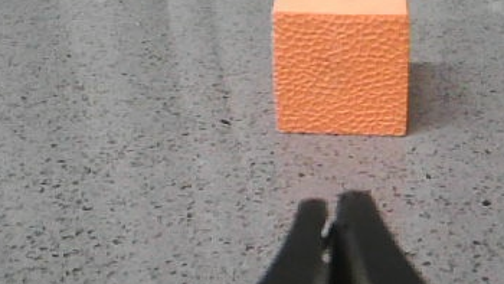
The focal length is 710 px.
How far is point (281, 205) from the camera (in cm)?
27.3
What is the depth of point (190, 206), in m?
0.273
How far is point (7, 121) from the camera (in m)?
0.333
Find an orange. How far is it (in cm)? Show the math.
Location: (340, 71)
Edges: (272, 51), (409, 51)
Size in the image = 409 - 272 = 137 px
Real size: about 5.9 cm
Depth = focal length * real size / size in the image = 710 * 5.9 / 137 = 30.6 cm
